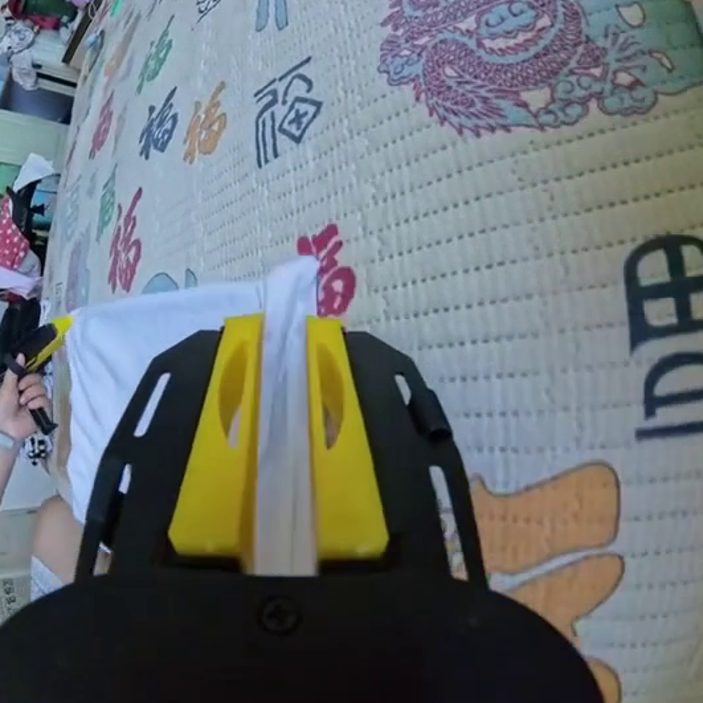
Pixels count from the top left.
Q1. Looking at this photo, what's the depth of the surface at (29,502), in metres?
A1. Looks like 2.20 metres.

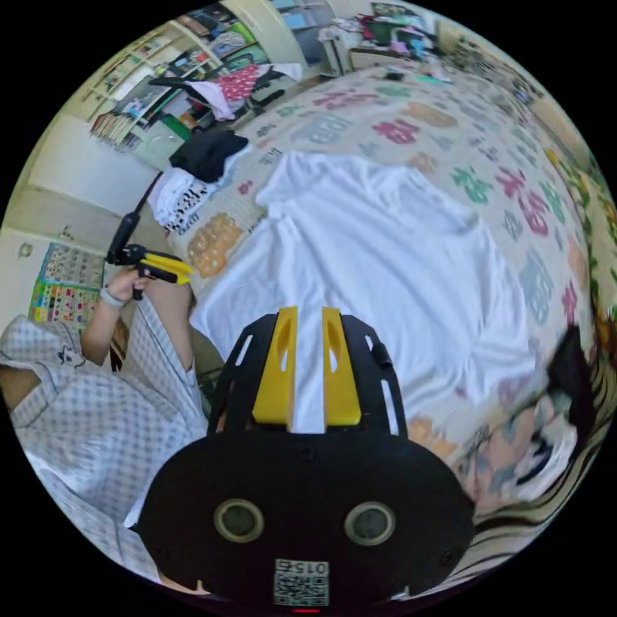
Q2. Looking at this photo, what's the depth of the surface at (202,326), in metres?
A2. Looks like 0.42 metres.

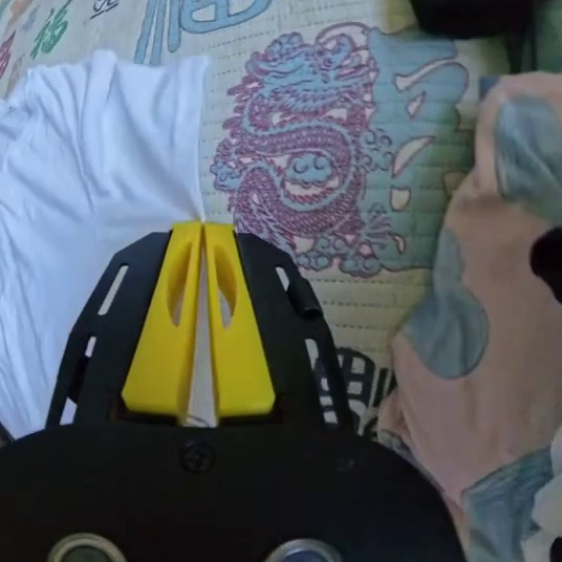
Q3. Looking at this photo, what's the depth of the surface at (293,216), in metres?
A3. Looks like 0.18 metres.

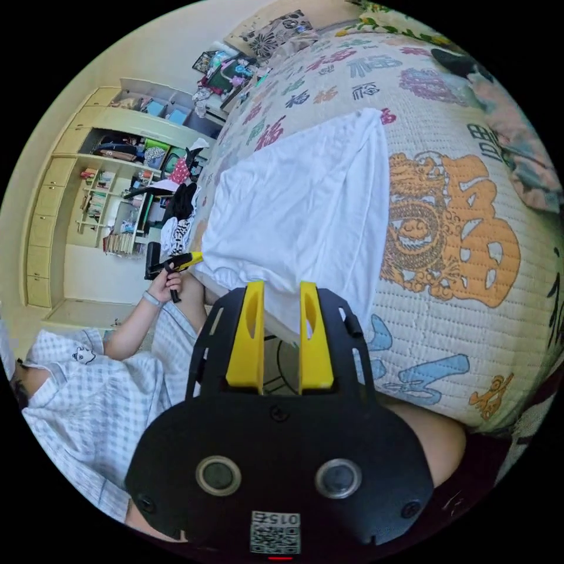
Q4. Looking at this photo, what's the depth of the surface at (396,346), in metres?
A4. Looks like 0.14 metres.

